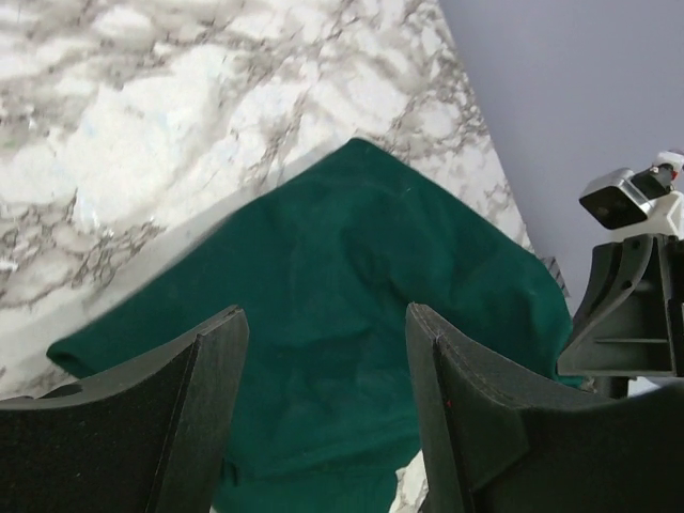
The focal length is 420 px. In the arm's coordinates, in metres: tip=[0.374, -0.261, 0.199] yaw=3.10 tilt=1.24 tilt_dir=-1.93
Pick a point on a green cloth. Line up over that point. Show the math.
Green cloth: at (324, 261)
Going straight down, the gripper lands at: (149, 339)
Error right in the picture ≈ 0.124 m
Error up in the picture ≈ 0.067 m
Picture right, in the arm's axes = (cos(yaw), sin(yaw)) = (cos(3.10), sin(3.10)) = (-0.999, 0.042)
Picture up, in the arm's axes = (-sin(yaw), cos(yaw)) = (-0.042, -0.999)
Move = error right · picture right + error up · picture up = 0.124 · (-0.999, 0.042) + 0.067 · (-0.042, -0.999) = (-0.127, -0.062) m
New position = tip + move = (0.374, -0.261) + (-0.127, -0.062) = (0.247, -0.323) m
Distance to move = √((-0.127)² + (-0.062)²) = 0.141 m
Lined up before moving (within 0.02 m)? 0.141 ≥ 0.02, so no
